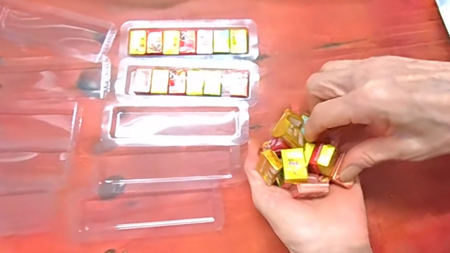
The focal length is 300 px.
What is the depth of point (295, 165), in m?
0.221
